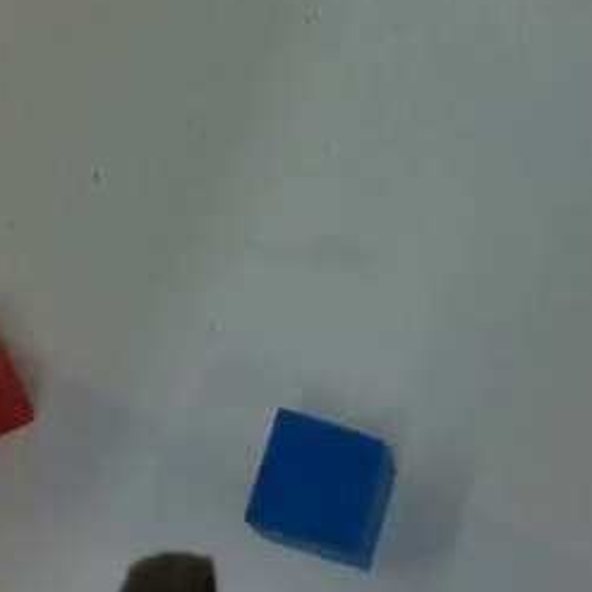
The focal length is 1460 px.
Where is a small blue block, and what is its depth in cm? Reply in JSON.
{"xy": [322, 490], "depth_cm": 34.9}
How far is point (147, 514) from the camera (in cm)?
38.4
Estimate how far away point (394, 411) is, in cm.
38.4
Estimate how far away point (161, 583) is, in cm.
10.9
